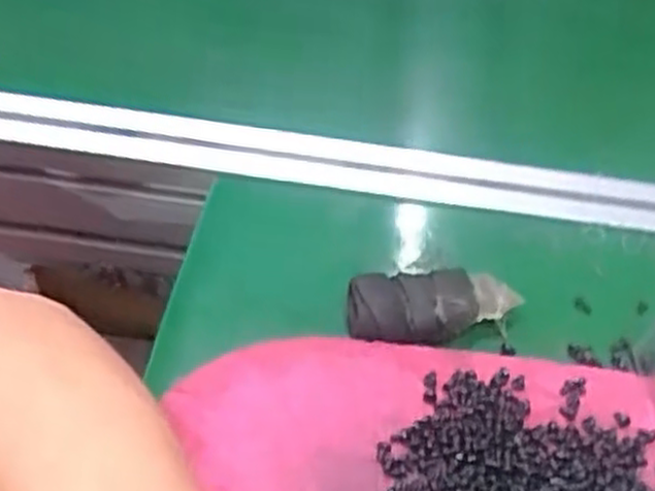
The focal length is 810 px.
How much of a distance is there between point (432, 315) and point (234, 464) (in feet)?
0.32

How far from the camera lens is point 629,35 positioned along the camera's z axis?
1.01m

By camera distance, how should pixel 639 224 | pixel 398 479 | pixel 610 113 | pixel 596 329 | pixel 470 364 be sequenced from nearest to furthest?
pixel 398 479 → pixel 470 364 → pixel 596 329 → pixel 639 224 → pixel 610 113

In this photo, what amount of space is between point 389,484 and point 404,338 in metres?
0.07

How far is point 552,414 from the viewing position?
0.30 m

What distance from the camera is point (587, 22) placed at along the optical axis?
0.95 metres

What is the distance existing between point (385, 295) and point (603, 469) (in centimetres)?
10.2

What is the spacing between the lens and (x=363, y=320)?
32.0 centimetres

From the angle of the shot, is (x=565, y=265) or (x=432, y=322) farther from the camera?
(x=565, y=265)

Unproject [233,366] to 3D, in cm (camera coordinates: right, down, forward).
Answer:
(-3.5, 4.5, 30.5)

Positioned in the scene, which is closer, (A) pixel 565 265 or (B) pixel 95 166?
(A) pixel 565 265

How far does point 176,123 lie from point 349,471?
23.2 cm

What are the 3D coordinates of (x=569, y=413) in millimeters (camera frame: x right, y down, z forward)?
(90, 62, 300)

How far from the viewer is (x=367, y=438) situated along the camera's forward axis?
11.22 inches

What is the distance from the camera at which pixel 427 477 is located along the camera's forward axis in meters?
0.27

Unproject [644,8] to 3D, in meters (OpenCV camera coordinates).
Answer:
(0.380, -0.284, 0.968)

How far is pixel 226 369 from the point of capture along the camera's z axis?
0.30 meters

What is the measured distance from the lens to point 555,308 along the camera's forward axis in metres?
0.35

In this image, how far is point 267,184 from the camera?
0.40m

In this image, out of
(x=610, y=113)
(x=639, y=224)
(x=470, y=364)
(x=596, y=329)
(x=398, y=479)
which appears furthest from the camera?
(x=610, y=113)

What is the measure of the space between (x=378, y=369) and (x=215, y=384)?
0.06 meters

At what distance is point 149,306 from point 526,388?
251 mm

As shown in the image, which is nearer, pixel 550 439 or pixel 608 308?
pixel 550 439
